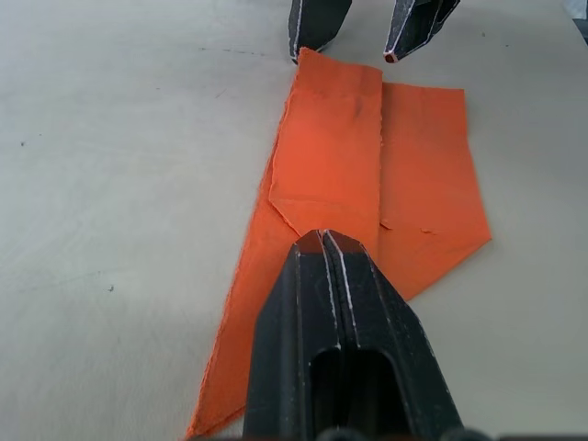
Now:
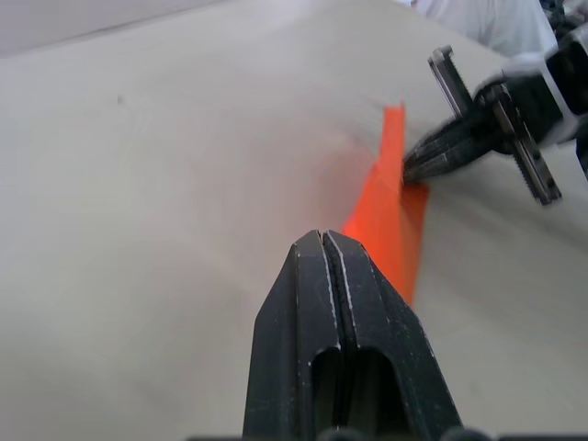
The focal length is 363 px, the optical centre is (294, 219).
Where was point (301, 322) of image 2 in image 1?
on the gripper
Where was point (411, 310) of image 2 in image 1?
on the gripper
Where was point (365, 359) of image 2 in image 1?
on the gripper
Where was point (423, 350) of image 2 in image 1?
on the gripper
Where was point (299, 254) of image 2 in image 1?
on the gripper
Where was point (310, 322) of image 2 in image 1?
on the gripper
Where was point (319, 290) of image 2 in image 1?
on the gripper
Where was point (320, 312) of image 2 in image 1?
on the gripper
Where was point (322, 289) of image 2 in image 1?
on the gripper
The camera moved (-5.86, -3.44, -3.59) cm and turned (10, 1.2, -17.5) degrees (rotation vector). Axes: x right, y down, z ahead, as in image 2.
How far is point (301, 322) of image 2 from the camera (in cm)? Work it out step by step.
Match in image 1: it moves with the camera, so can't triangulate
Estimated depth ~ 6.2 cm
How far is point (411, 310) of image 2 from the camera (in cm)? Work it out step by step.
Match in image 1: it moves with the camera, so can't triangulate
Estimated depth ~ 6.6 cm
